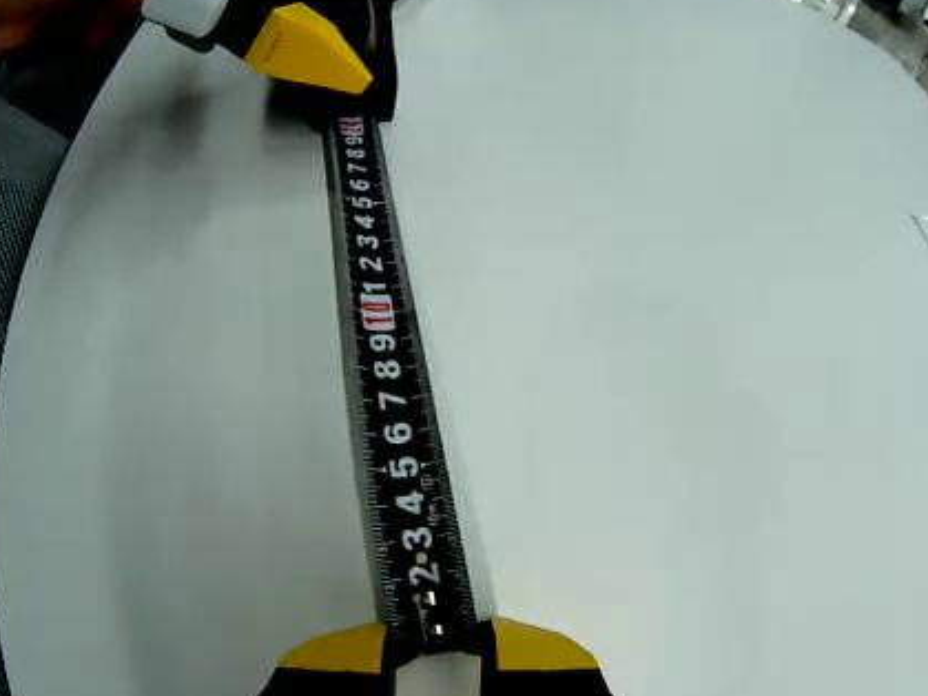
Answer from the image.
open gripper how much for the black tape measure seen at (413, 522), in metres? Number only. 0.023
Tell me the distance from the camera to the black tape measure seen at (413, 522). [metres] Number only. 0.114
